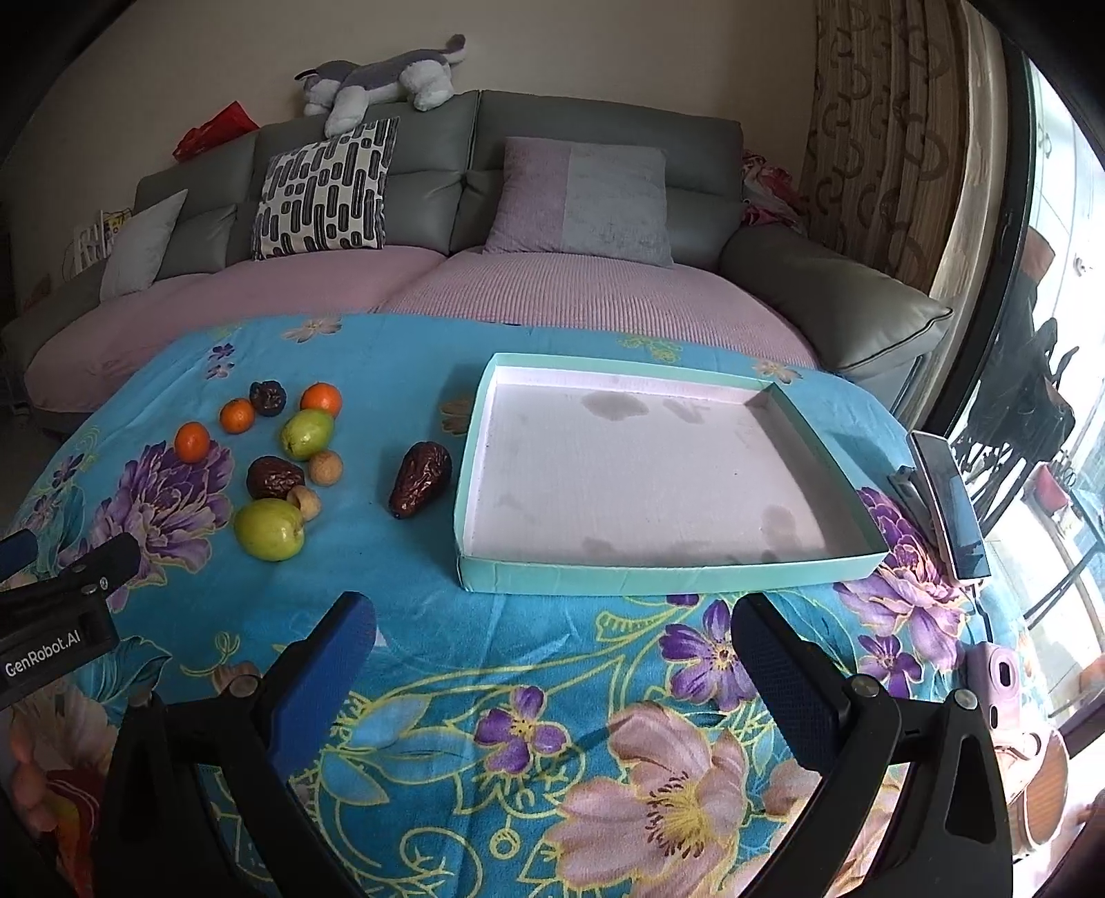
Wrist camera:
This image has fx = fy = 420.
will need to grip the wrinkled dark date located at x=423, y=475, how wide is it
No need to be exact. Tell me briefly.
About 3 centimetres.
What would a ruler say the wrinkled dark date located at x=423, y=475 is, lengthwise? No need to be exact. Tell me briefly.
Maybe 5 centimetres.
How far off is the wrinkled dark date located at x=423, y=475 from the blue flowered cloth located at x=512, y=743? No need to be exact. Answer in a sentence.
It comes to 17 centimetres.
